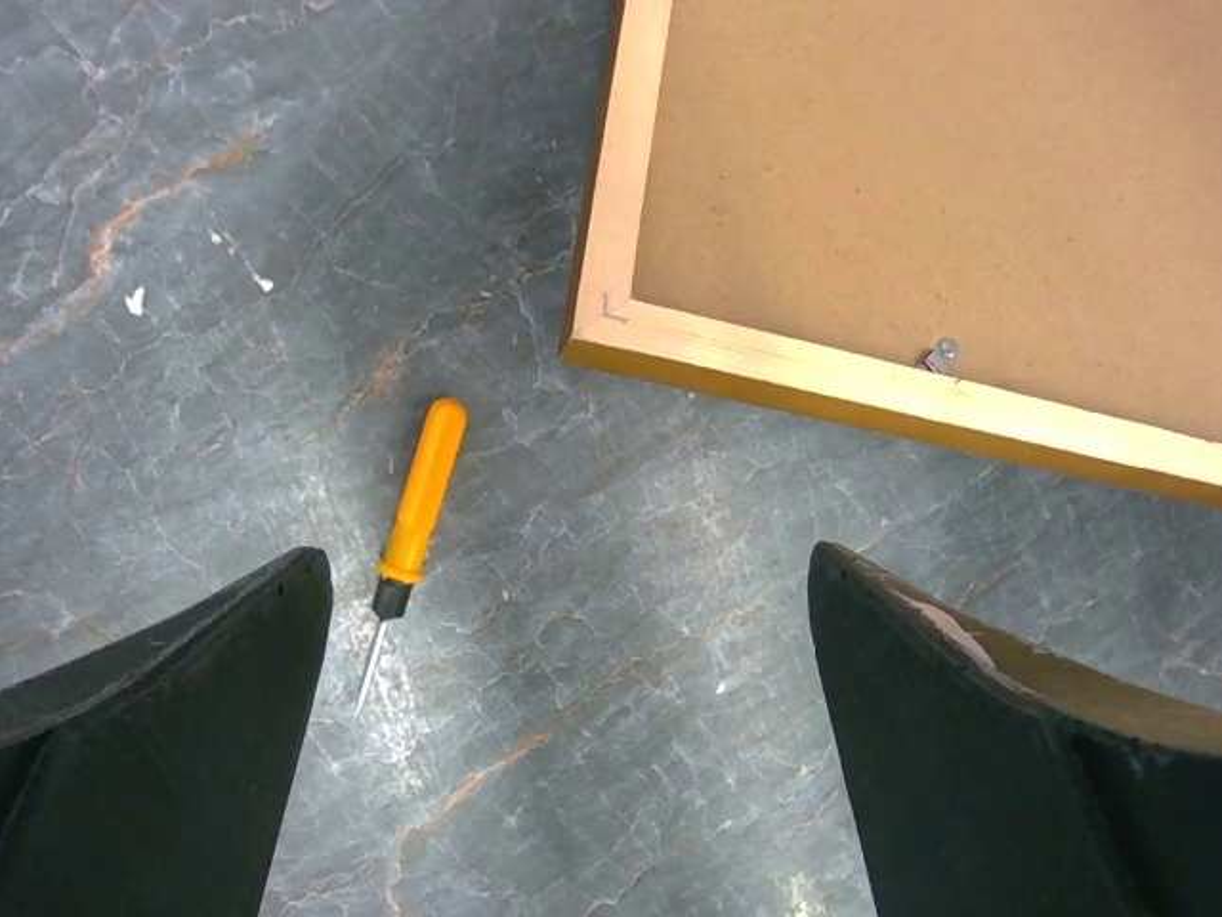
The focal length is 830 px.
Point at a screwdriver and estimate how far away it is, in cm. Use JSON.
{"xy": [447, 415], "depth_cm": 32.3}
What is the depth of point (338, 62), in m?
0.32
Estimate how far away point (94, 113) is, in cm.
30.3
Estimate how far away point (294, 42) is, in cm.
31.3
